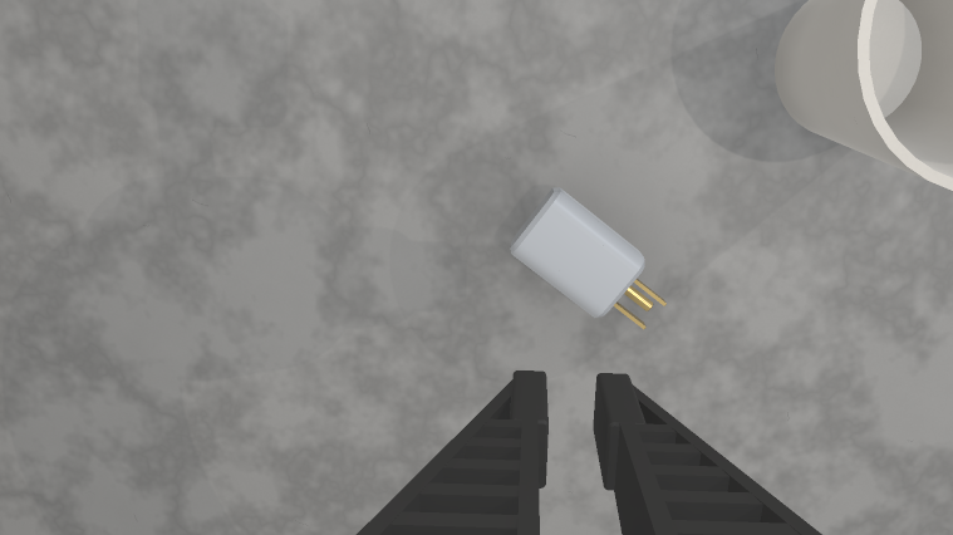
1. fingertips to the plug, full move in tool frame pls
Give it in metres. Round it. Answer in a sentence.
The TCP reaches the plug after a tool-frame translation of 0.01 meters to the right, 0.01 meters up and 0.12 meters forward.
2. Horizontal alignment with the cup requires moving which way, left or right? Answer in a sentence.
To center on the cup, the arm must translate right.
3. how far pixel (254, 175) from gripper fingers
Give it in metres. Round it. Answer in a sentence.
The distance separating pixel (254, 175) from the fingertips is 0.20 meters.
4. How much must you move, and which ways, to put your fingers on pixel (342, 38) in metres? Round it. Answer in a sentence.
Seen from the gripper's frame, the fingertips reach pixel (342, 38) by moving 0.08 meters to the left, 0.09 meters up and 0.15 meters forward.
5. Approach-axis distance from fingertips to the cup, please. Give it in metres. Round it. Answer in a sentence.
Along the tool axis, the cup sits beyond the tool tip by 0.13 meters.
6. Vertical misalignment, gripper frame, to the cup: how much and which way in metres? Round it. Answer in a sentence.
In gripper coordinates, the vertical delta from the gripper's pointing axis to the cup is 0.07 meters up.
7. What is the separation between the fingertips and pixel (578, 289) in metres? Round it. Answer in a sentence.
Right now, pixel (578, 289) is 0.12 meters from the gripper tips.
